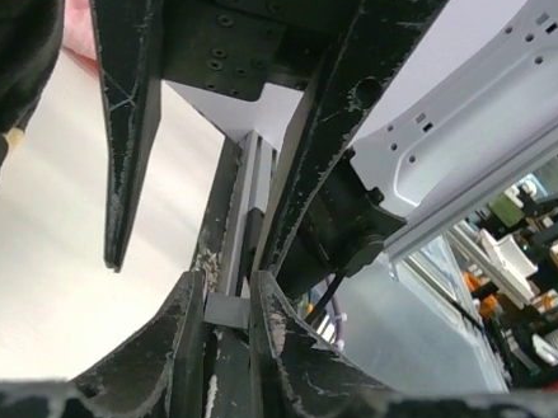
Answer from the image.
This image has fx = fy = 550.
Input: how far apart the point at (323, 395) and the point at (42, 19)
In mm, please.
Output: 290 mm
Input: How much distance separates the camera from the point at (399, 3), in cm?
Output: 14.1 cm
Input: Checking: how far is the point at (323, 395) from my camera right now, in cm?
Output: 7.1 cm
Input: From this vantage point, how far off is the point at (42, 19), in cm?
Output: 29.2 cm
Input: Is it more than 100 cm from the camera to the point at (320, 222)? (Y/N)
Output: N
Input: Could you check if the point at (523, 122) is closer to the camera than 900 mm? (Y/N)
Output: Y
